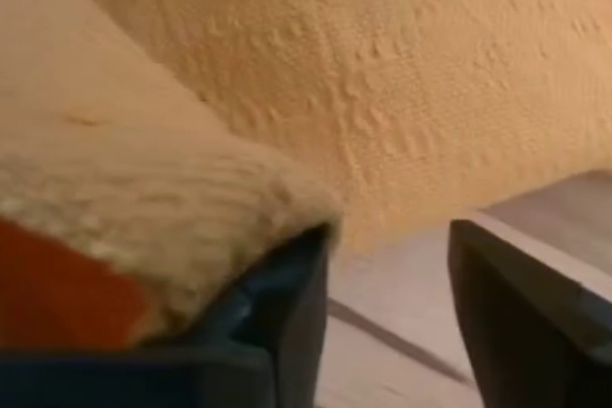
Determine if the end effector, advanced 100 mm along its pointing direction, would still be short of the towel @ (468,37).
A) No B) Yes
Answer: A
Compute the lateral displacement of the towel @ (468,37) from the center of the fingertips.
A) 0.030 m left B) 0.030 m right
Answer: B
